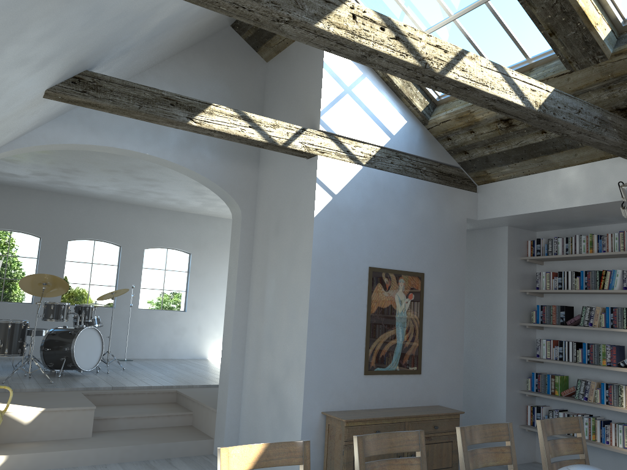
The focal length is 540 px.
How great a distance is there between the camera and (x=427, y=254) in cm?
581

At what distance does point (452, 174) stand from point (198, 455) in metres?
4.18

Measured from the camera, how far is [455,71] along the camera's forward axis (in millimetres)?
3391

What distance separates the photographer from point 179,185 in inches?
336

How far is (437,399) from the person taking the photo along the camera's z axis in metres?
5.71

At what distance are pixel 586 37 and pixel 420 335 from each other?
10.2 feet

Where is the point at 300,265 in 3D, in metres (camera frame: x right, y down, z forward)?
(-0.12, 0.29, 5.18)

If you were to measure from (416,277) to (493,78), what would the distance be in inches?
101

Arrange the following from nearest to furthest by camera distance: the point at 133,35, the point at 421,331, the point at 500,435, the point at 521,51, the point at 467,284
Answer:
the point at 500,435
the point at 133,35
the point at 521,51
the point at 421,331
the point at 467,284

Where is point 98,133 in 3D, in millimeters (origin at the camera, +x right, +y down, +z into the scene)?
(-2114, -1001, 5334)

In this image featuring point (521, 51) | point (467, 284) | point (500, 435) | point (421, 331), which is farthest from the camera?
point (467, 284)

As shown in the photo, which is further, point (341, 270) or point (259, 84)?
point (259, 84)

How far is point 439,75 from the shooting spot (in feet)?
10.9

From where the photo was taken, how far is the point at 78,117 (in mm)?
5251

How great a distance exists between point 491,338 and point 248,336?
293 cm

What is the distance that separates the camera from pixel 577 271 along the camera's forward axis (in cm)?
632

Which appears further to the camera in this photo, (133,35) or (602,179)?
(602,179)

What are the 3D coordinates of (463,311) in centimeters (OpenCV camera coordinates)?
(166, 85, 603)

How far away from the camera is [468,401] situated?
22.1 feet

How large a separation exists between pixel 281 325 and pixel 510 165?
2.94 meters

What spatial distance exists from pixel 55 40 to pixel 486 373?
5692mm

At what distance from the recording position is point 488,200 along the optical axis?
20.3 feet

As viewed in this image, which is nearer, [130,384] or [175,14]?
[175,14]
